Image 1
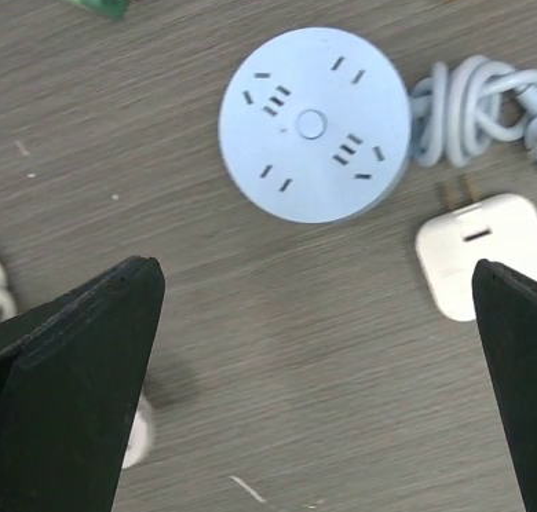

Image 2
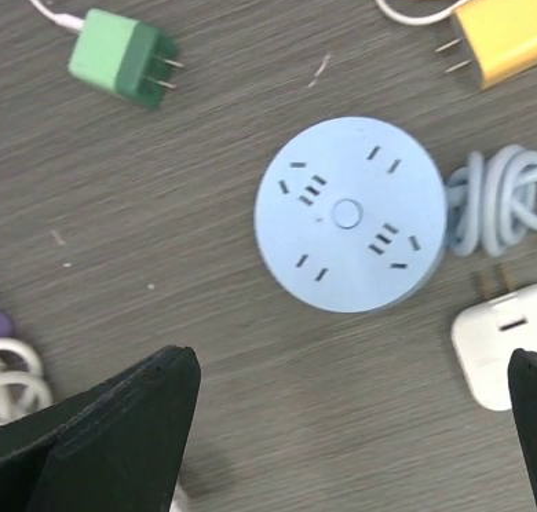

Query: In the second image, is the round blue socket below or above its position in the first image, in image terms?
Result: below
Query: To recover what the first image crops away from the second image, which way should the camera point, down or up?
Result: up
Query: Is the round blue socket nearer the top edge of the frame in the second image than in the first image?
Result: no
